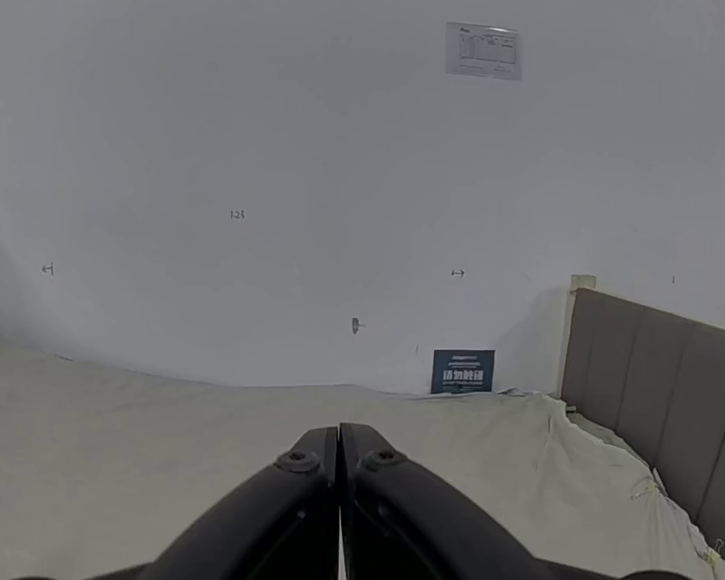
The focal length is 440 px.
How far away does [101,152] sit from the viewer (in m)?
1.13

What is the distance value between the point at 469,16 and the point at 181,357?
4.264 ft

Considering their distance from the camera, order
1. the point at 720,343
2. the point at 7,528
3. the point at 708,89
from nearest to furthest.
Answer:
the point at 7,528, the point at 720,343, the point at 708,89

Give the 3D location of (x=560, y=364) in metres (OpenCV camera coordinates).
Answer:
(0.572, 0.224, 1.200)

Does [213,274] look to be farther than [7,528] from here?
Yes

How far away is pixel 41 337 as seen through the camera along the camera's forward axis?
3.967 feet

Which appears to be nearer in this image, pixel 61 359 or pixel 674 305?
pixel 61 359

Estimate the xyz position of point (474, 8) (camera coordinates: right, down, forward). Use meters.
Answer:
(0.337, -0.808, 1.086)

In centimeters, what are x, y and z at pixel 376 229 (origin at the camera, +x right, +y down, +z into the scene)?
(3.8, -16.0, 117.9)

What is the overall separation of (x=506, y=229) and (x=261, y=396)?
79.1 centimetres

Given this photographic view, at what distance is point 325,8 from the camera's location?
3.553 ft

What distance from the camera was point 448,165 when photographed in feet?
3.79

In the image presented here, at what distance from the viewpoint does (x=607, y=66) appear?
111.0 centimetres

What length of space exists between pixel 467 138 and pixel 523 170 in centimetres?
18.2

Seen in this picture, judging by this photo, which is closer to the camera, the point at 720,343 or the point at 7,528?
the point at 7,528

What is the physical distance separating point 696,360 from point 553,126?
0.80m

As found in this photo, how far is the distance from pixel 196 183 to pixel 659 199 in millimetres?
1399

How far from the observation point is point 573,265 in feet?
3.93

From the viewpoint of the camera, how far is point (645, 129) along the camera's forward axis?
3.736 feet

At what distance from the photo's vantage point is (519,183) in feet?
3.82

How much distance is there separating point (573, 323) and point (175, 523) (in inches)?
40.18

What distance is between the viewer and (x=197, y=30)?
1.08 meters

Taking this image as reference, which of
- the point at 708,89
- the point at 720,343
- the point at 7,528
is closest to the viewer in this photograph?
the point at 7,528
